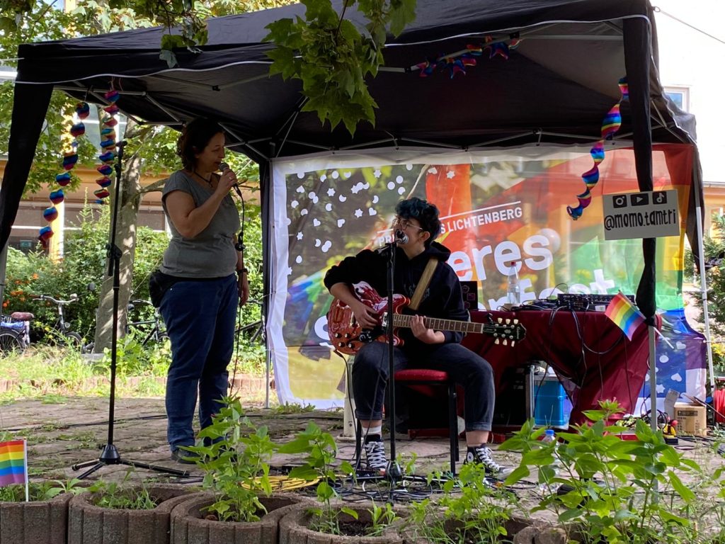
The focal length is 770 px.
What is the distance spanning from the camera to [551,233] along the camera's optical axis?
6.67 metres

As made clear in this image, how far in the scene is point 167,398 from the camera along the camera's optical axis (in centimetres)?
416

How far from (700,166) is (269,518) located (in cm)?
495

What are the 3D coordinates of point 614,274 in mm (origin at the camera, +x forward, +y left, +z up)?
(6566, -2146, -21)

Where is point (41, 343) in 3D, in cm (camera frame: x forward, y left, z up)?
(1169, 487, -109)

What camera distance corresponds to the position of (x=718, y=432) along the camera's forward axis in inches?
219

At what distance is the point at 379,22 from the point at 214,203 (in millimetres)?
1869

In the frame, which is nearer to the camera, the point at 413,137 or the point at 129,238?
the point at 413,137

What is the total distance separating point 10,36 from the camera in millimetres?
8336

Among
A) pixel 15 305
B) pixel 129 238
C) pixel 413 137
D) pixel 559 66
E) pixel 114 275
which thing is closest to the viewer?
pixel 114 275

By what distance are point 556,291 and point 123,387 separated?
4896 millimetres

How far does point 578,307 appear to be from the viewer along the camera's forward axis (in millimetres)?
5277

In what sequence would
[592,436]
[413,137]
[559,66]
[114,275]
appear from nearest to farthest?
[592,436] → [114,275] → [559,66] → [413,137]

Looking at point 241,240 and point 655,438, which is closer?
point 655,438

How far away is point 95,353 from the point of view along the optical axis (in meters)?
9.98

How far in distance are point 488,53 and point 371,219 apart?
102 inches

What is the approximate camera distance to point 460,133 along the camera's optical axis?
6523mm

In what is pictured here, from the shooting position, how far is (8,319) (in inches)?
478

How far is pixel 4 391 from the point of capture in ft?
27.1

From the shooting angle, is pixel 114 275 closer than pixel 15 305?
Yes

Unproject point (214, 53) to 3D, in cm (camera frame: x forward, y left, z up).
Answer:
(402, 77, 114)

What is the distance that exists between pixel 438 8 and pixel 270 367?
4.29 m

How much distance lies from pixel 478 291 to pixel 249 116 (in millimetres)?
2401
